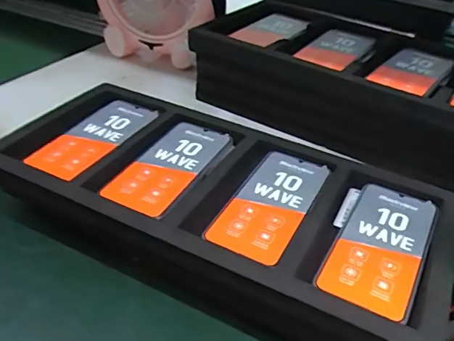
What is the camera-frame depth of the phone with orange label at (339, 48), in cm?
68.0
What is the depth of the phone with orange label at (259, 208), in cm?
47.7
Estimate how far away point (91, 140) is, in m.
0.550
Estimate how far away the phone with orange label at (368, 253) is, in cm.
43.9
